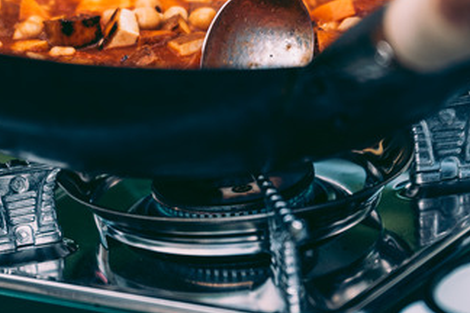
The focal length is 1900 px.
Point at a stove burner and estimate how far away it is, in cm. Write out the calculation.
Pixel: (235, 207)
Edge pixels: (96, 222), (409, 161)
Size in pixels = sqrt((409 - 96)^2 + (222 - 161)^2) = 319 px
True size: about 11.1 cm
Depth = focal length * true size / size in pixels = 1900 * 11.1 / 319 = 66.1 cm
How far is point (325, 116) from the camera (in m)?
0.58
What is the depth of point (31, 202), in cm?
66.7
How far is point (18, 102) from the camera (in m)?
0.59
